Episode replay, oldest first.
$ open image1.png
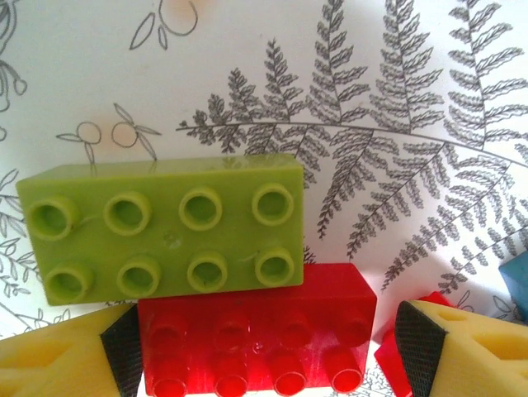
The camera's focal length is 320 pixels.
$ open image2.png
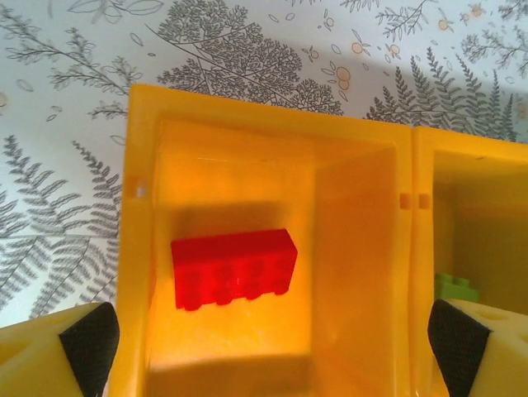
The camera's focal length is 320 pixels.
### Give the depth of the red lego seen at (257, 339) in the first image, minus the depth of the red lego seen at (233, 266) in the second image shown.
-70 millimetres

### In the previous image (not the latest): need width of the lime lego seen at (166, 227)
35 millimetres

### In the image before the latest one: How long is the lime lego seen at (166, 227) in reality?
64 millimetres

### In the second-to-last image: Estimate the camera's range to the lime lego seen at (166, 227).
76 millimetres

